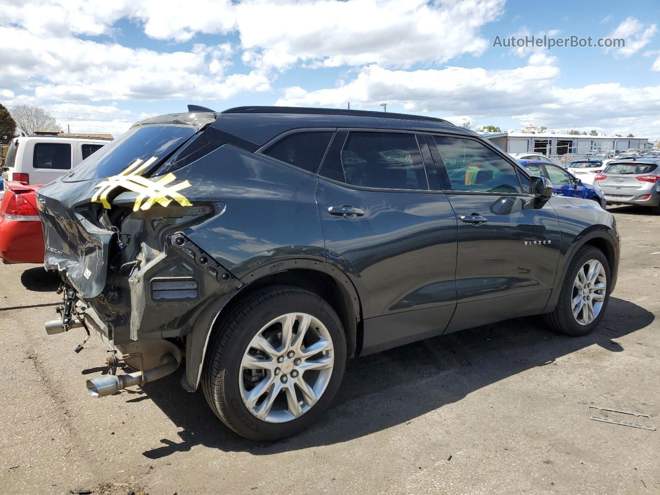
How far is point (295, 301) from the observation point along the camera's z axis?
295cm

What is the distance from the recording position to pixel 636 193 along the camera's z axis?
1520 centimetres

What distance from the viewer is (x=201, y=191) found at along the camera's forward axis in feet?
8.88

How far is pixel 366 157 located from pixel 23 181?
7568 mm

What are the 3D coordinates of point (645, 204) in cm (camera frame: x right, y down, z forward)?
(924, -125, 1512)

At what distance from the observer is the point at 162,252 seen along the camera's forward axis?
8.50 ft

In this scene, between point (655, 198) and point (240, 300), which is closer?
point (240, 300)

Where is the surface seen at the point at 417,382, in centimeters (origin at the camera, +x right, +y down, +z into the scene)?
(65, 100, 383)

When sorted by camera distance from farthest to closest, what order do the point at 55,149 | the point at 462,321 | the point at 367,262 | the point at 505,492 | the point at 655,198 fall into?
the point at 655,198
the point at 55,149
the point at 462,321
the point at 367,262
the point at 505,492

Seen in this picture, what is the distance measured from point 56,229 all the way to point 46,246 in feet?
1.12

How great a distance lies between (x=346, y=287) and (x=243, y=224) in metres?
0.77

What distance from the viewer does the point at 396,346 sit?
359 centimetres

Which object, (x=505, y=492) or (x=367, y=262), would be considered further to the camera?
(x=367, y=262)

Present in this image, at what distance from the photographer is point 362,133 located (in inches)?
136

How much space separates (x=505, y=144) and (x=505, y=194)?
3087 cm

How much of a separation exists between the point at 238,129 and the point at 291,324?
1.17m

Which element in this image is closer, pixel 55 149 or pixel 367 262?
pixel 367 262

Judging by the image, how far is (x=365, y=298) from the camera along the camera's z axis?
128 inches

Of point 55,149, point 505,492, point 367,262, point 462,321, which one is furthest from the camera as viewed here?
point 55,149

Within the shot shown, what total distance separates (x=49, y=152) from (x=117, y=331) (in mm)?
7556

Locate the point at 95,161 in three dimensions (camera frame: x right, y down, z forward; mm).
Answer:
(-1530, -561, 3369)

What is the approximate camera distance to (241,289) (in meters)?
2.80

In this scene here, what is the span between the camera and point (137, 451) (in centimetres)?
291
